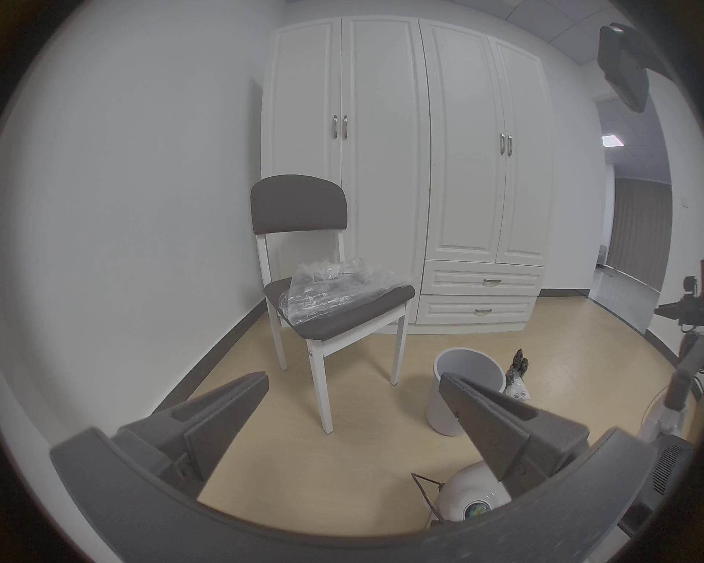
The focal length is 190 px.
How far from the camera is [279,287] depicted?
58.5 cm

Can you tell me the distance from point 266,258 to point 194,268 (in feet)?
1.29

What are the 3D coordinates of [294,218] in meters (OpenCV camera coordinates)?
(-0.204, -0.228, 0.640)

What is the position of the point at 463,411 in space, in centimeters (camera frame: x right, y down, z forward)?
(5.1, 5.9, 6.8)

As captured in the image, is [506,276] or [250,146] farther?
[250,146]

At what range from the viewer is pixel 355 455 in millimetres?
457

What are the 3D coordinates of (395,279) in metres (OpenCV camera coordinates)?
(0.125, -0.010, 0.543)

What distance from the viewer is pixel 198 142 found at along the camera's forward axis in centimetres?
55.7

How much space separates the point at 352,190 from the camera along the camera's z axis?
2.623 ft

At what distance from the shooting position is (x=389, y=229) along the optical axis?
848 millimetres

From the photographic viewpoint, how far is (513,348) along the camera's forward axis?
842 millimetres

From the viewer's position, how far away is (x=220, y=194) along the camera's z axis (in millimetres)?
797

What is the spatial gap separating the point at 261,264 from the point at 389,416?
2.326 ft

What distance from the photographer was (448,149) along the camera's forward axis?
0.68m

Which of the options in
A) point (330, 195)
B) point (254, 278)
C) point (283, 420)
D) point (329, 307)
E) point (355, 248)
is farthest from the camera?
point (254, 278)

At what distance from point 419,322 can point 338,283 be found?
702 mm

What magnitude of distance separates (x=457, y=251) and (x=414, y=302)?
0.34m

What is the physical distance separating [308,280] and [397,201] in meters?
0.57

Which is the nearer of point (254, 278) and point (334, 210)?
point (334, 210)

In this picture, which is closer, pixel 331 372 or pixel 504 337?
pixel 331 372

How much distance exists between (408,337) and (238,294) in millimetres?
1016

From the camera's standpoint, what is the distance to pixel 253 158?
1019 mm

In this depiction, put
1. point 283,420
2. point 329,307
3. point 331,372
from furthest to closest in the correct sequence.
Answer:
point 331,372 > point 283,420 > point 329,307
